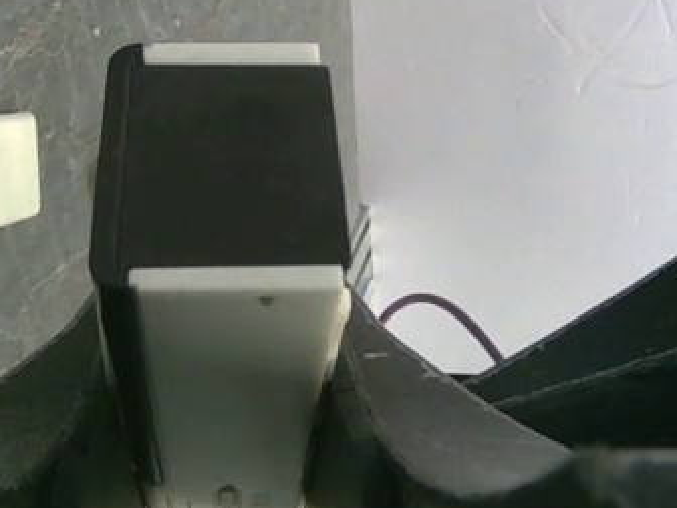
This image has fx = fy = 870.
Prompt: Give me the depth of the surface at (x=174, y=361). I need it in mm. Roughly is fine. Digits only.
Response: 88

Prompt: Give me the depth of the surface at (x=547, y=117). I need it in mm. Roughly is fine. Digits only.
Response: 757

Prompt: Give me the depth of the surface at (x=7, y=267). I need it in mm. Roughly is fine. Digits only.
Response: 224

